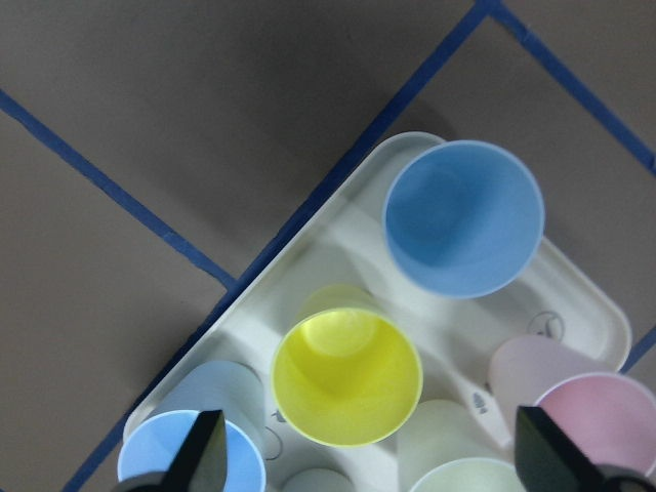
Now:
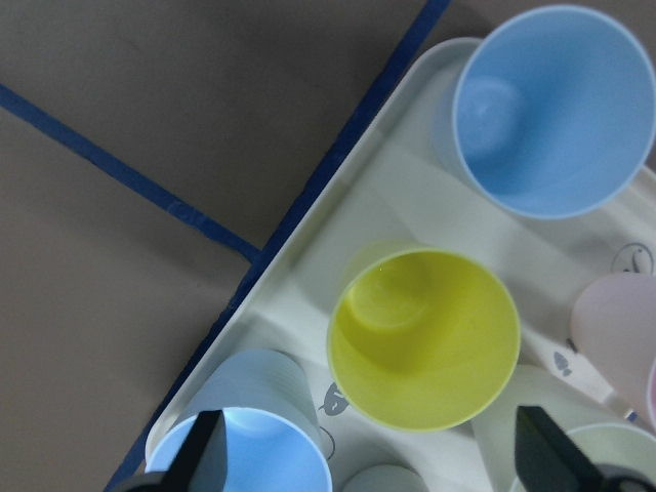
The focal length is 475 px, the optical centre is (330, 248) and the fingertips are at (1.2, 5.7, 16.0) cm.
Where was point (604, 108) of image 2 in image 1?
[511, 214]
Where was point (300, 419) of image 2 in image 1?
[246, 425]
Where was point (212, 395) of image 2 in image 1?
[182, 395]
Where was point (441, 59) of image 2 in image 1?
[400, 144]
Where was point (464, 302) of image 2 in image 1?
[392, 349]
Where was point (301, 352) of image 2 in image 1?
[261, 367]
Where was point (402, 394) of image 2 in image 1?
[331, 414]
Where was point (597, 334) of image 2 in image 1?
[504, 384]
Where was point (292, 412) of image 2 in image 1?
[241, 419]
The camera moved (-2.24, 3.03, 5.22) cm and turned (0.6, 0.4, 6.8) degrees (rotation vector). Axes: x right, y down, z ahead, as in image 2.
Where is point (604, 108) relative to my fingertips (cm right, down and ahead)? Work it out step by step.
In image 1: (511, 214)
Lens distortion: small
Without the rotation = (511, 214) rotated by (-0.6, -0.4, -6.8) degrees = (502, 198)
Disparity in x = 502 - 604 = -102 px
Pixels from centre = 502 - 330 = 172 px
Depth = (focal length · move right - pixels from centre · move ahead) / disparity = (475 · (-2.24) - 172 · 5.22) / (-102) = (-1064 - 897.84) / (-102) = -1961.84 / (-102) = 19.2 cm
Right of the camera = (x - centre x) · depth / focal length = (604 - 330) · 19.2 / 475 = 11.1 cm
Down from the camera = (y - centre y) · depth / focal length = (108 - 248) · 19.2 / 475 = -5.7 cm
Offset = (right, down, depth) - fingertips = (11.1, -5.7, 19.2) - (1.2, 5.7, 16.0) = (9.9, -11.4, 3.2) cm
Between the fingers? no
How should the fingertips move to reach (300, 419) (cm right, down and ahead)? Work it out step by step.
In image 1: (246, 425)
Lens distortion: small
Without the rotation = (246, 425) rotated by (-0.6, -0.4, -6.8) degrees = (264, 440)
Disparity in x = 264 - 300 = -36 px
Pixels from centre = 264 - 330 = -66 px
Depth = (focal length · move right - pixels from centre · move ahead) / disparity = (475 · (-2.24) - (-66) · 5.22) / (-36) = (-1064 - (-344.52)) / (-36) = -719.48 / (-36) = 20.0 cm
Right of the camera = (x - centre x) · depth / focal length = (300 - 330) · 20.0 / 475 = -1.3 cm
Down from the camera = (y - centre y) · depth / focal length = (419 - 248) · 20.0 / 475 = 7.2 cm
Offset = (right, down, depth) - fingertips = (-1.3, 7.2, 20.0) - (1.2, 5.7, 16.0) = (-2.5, 1.5, 4.0) cm
Between the fingers? no
